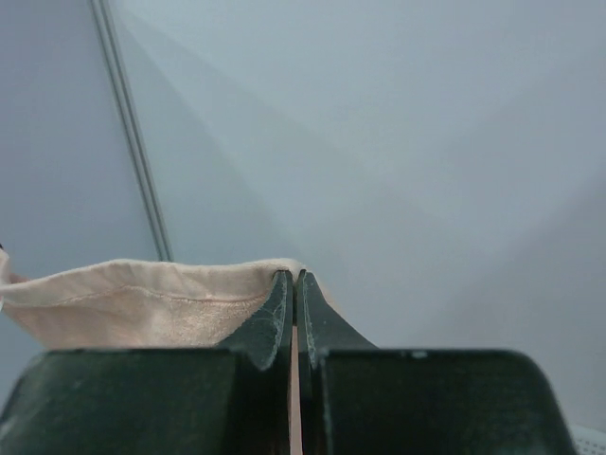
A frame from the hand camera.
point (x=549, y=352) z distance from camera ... 63 cm.
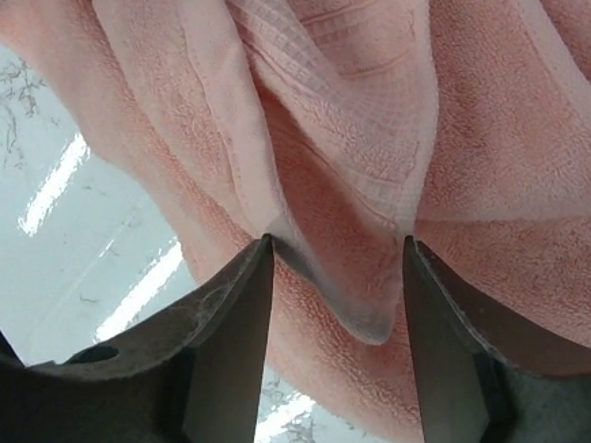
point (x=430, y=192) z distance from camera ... 17 cm.
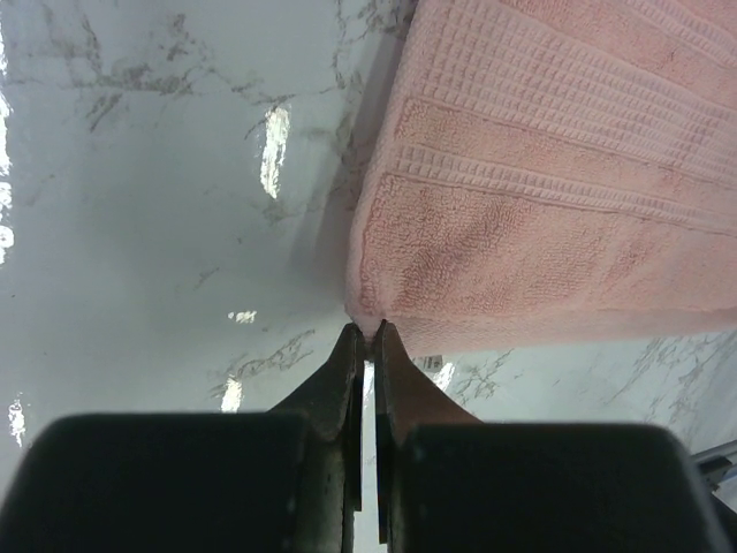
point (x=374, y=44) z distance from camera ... 12 cm.
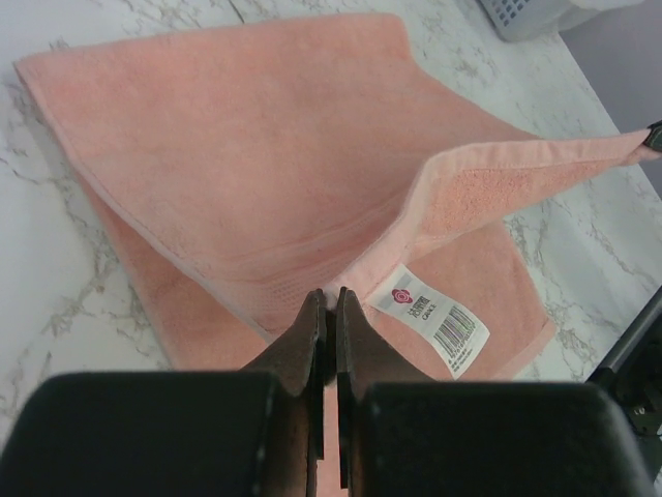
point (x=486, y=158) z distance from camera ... 26 cm.
